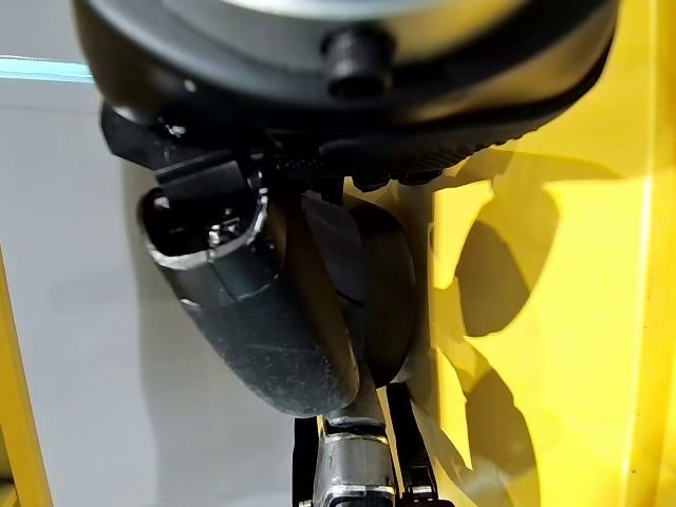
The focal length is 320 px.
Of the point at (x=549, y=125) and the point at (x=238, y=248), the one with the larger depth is the point at (x=549, y=125).
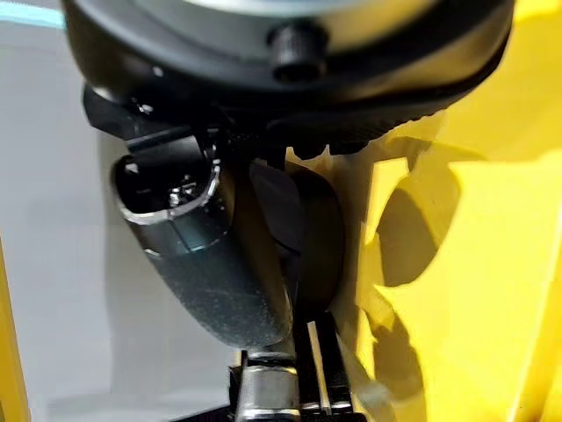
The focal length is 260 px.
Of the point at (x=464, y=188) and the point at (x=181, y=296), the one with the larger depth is the point at (x=464, y=188).
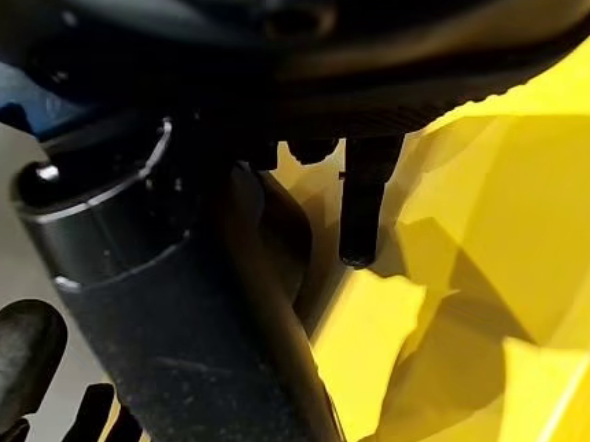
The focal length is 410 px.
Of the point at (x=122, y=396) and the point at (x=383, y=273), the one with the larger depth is the point at (x=383, y=273).
